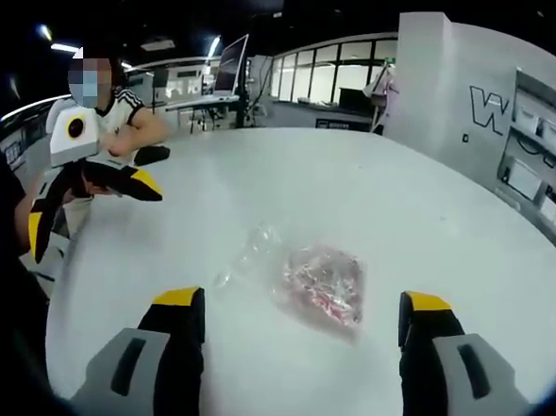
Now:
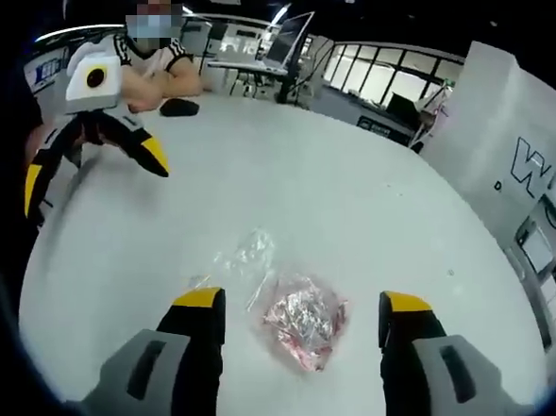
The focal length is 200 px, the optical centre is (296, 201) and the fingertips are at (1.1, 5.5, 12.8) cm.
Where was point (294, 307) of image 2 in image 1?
[314, 272]
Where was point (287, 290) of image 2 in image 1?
[303, 260]
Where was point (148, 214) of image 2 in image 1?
[153, 244]
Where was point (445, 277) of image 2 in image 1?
[439, 223]
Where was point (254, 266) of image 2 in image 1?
[266, 254]
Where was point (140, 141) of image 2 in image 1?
[129, 175]
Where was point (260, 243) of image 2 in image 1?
[266, 235]
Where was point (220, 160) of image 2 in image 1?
[204, 186]
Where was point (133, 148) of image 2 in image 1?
[124, 184]
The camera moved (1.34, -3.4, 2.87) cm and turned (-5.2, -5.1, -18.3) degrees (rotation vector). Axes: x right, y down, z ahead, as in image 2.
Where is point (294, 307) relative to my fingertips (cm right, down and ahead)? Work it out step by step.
In image 1: (314, 272)
Lens distortion: too large to triangulate
Estimated depth: about 15.2 cm
Right of the camera: about -0.2 cm
Down from the camera: about 9.1 cm
Offset = (right, down, depth) - fingertips = (-0.2, 9.1, 15.2) - (1.1, 5.5, 12.8) = (-1.3, 3.6, 2.4) cm
Between the fingers? no
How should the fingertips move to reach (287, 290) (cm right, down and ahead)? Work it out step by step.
In image 1: (303, 260)
Lens distortion: too large to triangulate
Estimated depth: about 16.4 cm
Right of the camera: about -0.8 cm
Down from the camera: about 7.9 cm
Offset = (right, down, depth) - fingertips = (-0.8, 7.9, 16.4) - (1.1, 5.5, 12.8) = (-1.9, 2.4, 3.6) cm
Between the fingers? no
